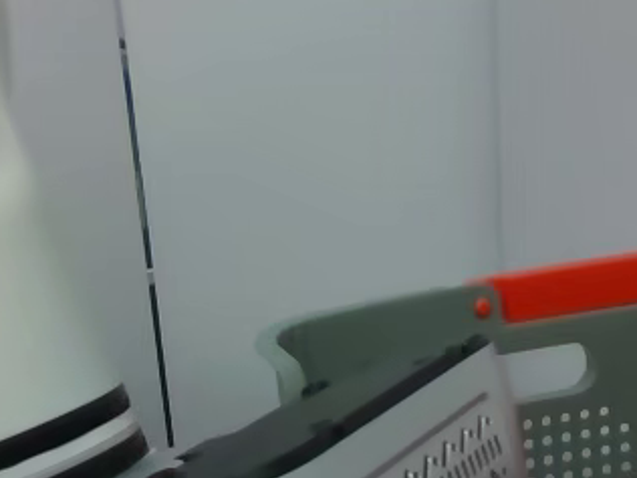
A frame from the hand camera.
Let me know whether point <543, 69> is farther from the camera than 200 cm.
No
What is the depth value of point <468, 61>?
92.7 cm
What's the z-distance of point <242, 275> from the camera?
95.9 cm
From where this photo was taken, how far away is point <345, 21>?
91.4 cm
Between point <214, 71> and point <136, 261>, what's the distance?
15.5 cm
